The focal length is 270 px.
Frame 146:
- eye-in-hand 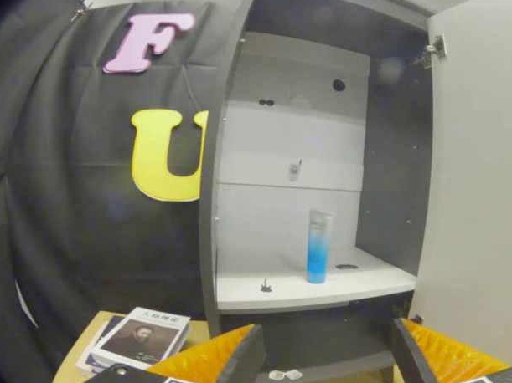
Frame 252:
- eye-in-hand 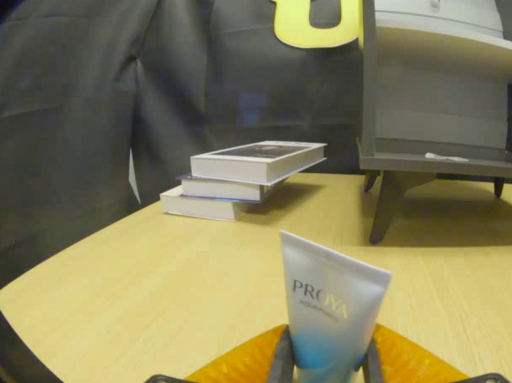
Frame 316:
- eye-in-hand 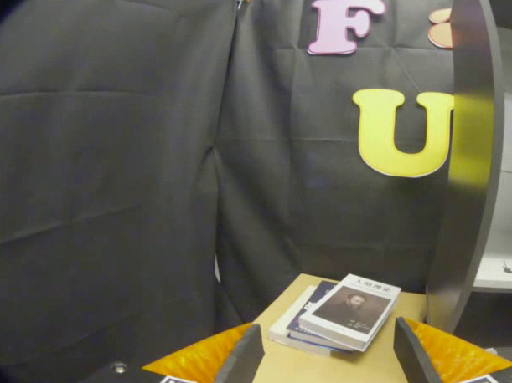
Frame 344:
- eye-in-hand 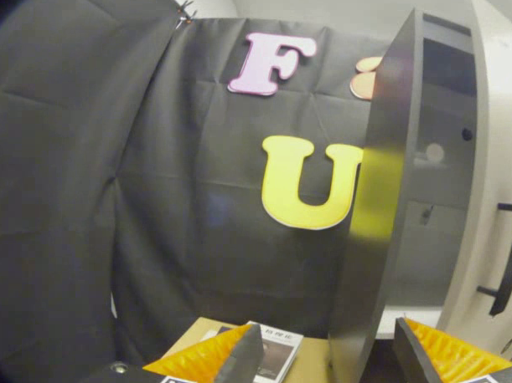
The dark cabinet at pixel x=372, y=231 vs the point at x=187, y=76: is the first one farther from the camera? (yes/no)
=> no
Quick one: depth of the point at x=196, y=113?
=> around 91.4 cm
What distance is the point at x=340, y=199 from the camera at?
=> around 81.6 cm
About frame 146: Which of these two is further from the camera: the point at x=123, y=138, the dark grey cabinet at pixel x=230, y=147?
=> the point at x=123, y=138
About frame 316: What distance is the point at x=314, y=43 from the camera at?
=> around 84.7 cm
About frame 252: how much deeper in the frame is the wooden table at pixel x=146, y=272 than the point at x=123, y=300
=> around 6.6 cm
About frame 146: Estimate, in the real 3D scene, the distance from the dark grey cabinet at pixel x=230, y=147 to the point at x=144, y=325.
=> around 55.9 cm
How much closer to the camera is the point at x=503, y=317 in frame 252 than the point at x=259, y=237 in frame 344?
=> 69.4 cm
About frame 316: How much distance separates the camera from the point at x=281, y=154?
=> around 92.5 cm
